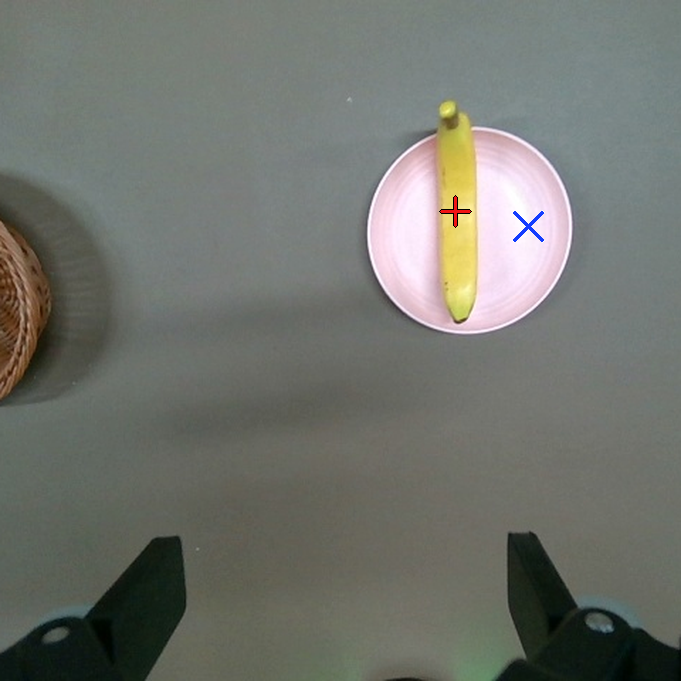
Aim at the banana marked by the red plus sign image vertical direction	up
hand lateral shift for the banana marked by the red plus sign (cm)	right: 8.2
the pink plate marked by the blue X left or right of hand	right
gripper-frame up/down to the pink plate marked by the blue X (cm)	up: 13.0
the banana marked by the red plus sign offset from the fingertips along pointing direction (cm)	35.9
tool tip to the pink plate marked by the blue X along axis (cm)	39.7
